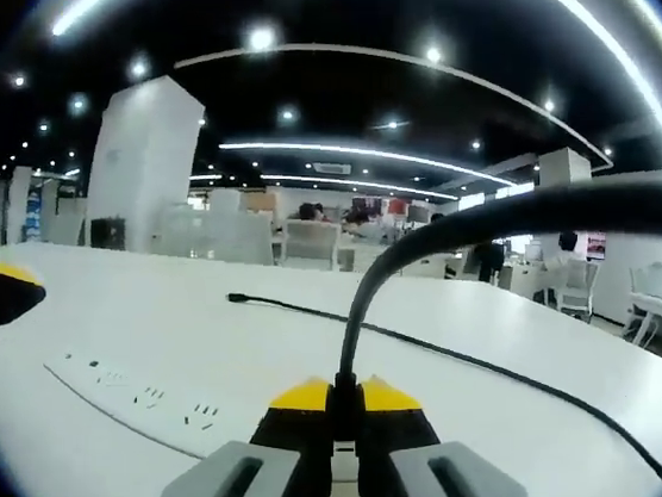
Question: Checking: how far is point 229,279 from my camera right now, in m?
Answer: Approximately 0.51 meters.

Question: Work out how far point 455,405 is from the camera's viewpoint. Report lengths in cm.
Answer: It's roughly 14 centimeters from the lens.

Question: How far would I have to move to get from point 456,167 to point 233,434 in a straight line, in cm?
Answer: About 569 centimeters, straight-line.

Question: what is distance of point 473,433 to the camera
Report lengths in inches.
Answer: Roughly 4 inches.

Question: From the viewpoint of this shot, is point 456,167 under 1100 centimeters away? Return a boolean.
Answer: True

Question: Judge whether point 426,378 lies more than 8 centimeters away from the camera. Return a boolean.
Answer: True

